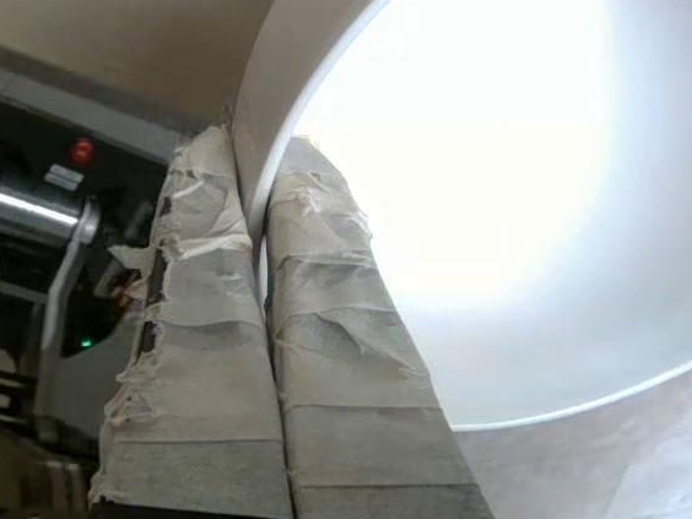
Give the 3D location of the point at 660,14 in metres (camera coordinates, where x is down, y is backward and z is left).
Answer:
(-0.041, -0.143, -0.051)

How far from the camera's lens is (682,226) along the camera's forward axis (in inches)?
6.31

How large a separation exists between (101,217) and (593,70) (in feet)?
3.12

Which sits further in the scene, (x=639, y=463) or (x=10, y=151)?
(x=639, y=463)

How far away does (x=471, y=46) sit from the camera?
14.1cm

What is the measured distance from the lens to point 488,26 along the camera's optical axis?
139 millimetres

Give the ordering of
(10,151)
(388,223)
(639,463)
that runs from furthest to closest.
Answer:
(639,463) → (10,151) → (388,223)

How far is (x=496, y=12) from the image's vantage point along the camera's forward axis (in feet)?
0.45

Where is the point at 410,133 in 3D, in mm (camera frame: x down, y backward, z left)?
(-23, -150, -11)

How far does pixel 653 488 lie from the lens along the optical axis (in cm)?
229.7

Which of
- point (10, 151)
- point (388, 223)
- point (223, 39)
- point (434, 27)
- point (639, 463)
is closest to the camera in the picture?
point (434, 27)

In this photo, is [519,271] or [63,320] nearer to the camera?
[519,271]

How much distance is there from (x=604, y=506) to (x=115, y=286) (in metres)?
1.64

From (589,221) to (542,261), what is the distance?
11 mm

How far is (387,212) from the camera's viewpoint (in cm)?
15.7

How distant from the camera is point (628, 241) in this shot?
6.45 inches

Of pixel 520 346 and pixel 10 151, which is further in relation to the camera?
pixel 10 151

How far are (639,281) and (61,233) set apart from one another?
93.2 centimetres

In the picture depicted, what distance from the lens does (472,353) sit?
0.537 feet

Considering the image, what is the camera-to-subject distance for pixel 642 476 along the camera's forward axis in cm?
224.9

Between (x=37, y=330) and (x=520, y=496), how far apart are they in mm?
1473

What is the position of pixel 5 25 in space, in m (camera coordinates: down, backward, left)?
(-0.056, -0.179, 0.082)

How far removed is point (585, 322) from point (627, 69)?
0.05m
